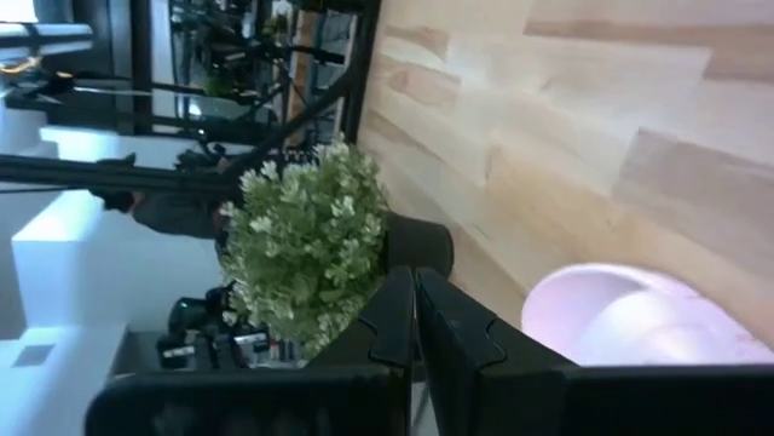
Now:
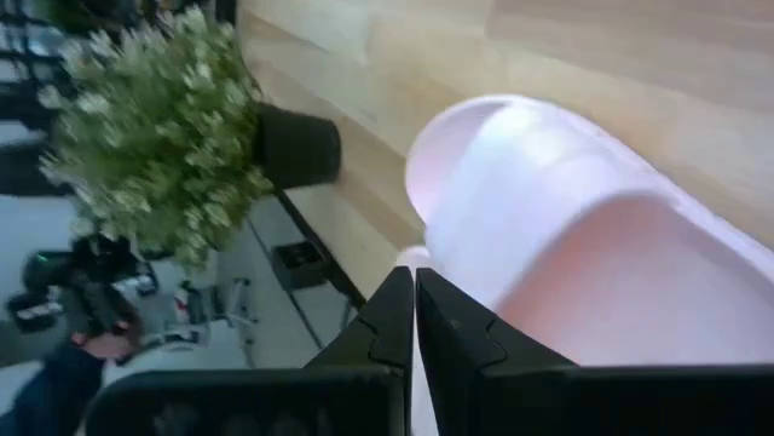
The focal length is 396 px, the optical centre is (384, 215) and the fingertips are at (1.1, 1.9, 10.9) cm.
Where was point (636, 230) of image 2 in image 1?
out of view
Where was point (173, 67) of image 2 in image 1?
[322, 193]
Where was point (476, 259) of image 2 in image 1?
out of view
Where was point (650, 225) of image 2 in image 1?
out of view
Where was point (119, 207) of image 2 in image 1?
[267, 307]
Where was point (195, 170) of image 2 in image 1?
[330, 281]
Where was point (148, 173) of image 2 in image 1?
[293, 283]
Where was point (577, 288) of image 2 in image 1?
out of view
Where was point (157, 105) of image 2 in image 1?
[307, 224]
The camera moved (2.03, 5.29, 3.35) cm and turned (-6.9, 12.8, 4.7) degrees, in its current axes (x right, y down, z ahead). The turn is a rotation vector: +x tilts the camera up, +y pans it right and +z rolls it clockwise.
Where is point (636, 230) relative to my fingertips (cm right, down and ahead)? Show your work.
Same point in image 1: out of view, so can't triangulate
Estimated depth ≈ 15.8 cm
Right of the camera = (x - centre x) · depth / focal length = (636 - 384) · 15.8 / 396 = 10.1 cm
Down from the camera = (y - centre y) · depth / focal length = (230 - 215) · 15.8 / 396 = 0.6 cm
From the fingertips = (right, down, depth) - fingertips = (10.1, 0.6, 15.8) - (1.1, 1.9, 10.9) = (9.0, -1.3, 4.9) cm
Would the fingertips close on that exact spot? no
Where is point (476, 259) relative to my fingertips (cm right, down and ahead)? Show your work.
Same point in image 1: out of view, so can't triangulate
Estimated depth ≈ 15.4 cm
Right of the camera = (x - centre x) · depth / focal length = (476 - 384) · 15.4 / 396 = 3.6 cm
Down from the camera = (y - centre y) · depth / focal length = (259 - 215) · 15.4 / 396 = 1.7 cm
From the fingertips = (right, down, depth) - fingertips = (3.6, 1.7, 15.4) - (1.1, 1.9, 10.9) = (2.5, -0.2, 4.5) cm
Would the fingertips close on that exact spot? no
